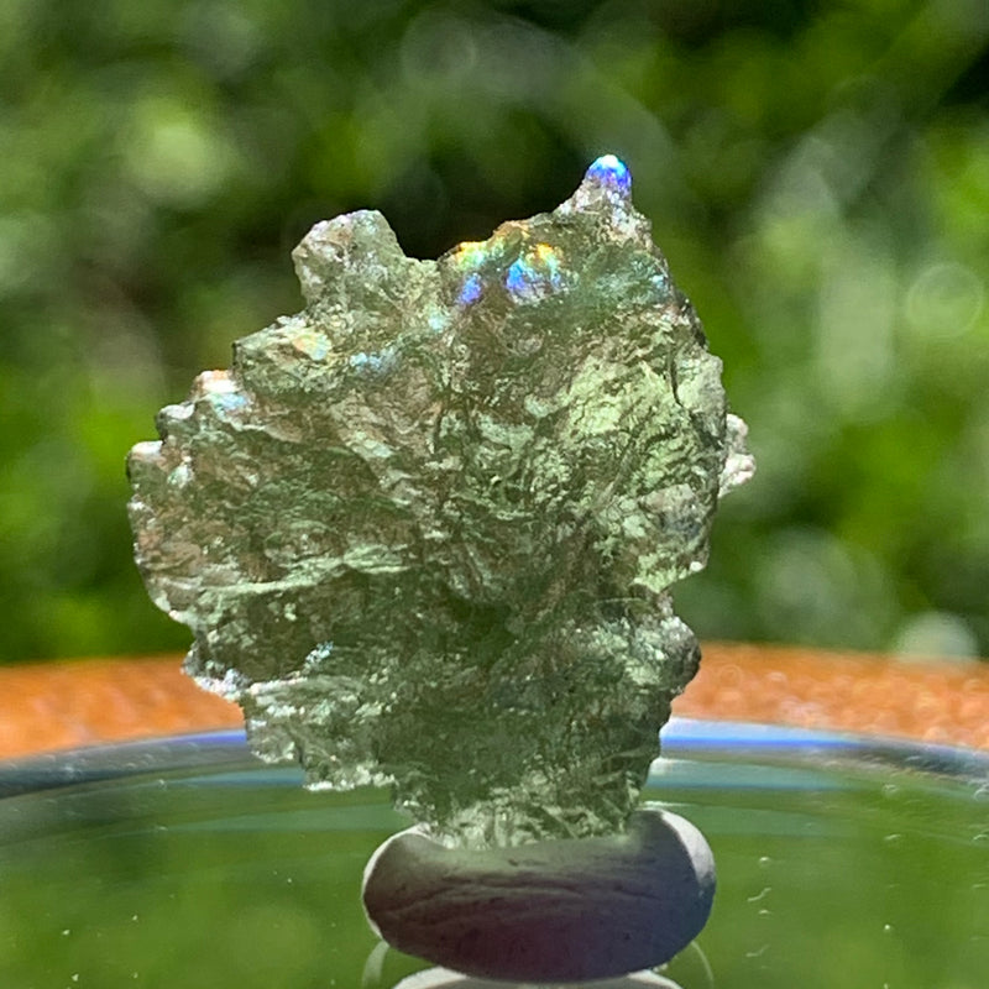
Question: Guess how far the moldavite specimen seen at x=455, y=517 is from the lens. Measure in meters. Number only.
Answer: 0.079

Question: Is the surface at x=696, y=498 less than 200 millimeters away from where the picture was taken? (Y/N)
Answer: Y

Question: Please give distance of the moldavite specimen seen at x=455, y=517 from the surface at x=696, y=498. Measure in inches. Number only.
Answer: 0.3

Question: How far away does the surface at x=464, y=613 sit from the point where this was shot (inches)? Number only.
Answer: 3.1

